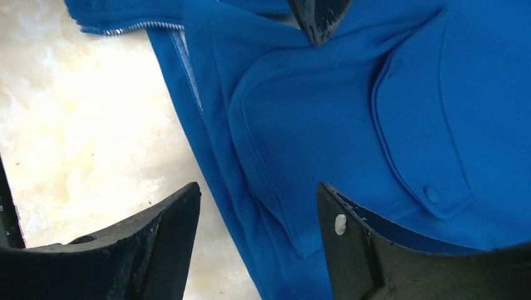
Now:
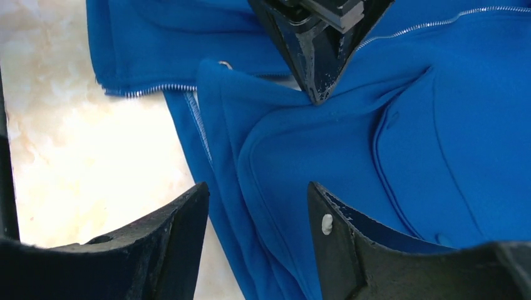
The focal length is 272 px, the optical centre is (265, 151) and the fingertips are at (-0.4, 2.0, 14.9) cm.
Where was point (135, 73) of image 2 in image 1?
[113, 6]
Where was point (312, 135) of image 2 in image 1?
[309, 82]
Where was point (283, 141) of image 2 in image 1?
[278, 88]
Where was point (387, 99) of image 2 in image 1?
[392, 44]
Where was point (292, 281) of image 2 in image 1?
[280, 230]
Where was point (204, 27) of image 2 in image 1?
out of view
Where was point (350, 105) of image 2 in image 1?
[352, 49]
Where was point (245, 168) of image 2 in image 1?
[237, 116]
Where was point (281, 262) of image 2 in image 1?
[270, 211]
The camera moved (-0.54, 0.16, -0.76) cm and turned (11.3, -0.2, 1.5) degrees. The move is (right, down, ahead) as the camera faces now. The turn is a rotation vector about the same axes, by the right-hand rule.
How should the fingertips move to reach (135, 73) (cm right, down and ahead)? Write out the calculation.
Match in image 1: (113, 6)
Lens distortion: small
Without the rotation = (113, 6) rotated by (-11.3, 0.2, -1.5) degrees = (123, 73)
Shift in x = 123 − 135 = -12 px
Pixels from centre = 123 − 265 = -142 px
Depth = (focal length × move right − pixels from centre × move ahead) / shift = (272 × (-0.54) − (-142) × (-0.76)) / (-12) = (-146.88 − 107.92) / (-12) = -254.8 / (-12) = 21.2 cm
Right of the camera ≈ -10.3 cm
Down from the camera ≈ -6.2 cm
Offset = (right, down, depth) − fingertips = (-10.3, -6.2, 21.2) − (-0.4, 2.0, 14.9) = (-9.9, -8.2, 6.3) cm
Between the fingers? no
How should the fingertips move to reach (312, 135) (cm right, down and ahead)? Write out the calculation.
Match in image 1: (309, 82)
Lens distortion: small
Without the rotation = (309, 82) rotated by (-11.3, 0.2, -1.5) degrees = (308, 136)
Shift in x = 308 − 312 = -4 px, too small to triangulate
Depth by eye ≈ 22.7 cm
Right of the camera = (x − centre x) × depth / focal length = (312 − 265) × 22.7 / 272 = 3.9 cm
Down from the camera = (y − centre y) × depth / focal length = (135 − 151) × 22.7 / 272 = -1.3 cm
Offset = (right, down, depth) − fingertips = (3.9, -1.3, 22.7) − (-0.4, 2.0, 14.9) = (4.3, -3.3, 7.8) cm
Between the fingers? no
